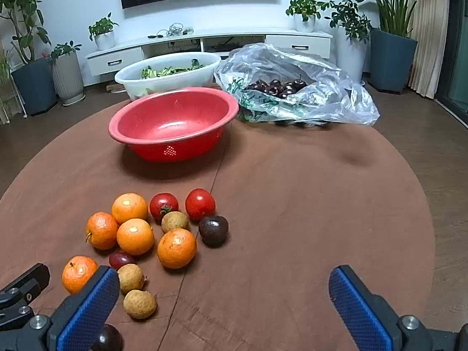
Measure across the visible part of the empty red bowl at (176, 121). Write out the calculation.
True size ≈ 17.1 cm
Edge pixels: (112, 138), (236, 114)
Size in the image = √((236 - 112)² + (138 - 114)²) = 126 px
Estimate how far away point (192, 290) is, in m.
0.215
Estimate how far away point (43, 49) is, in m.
1.774
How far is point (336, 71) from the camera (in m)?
0.381
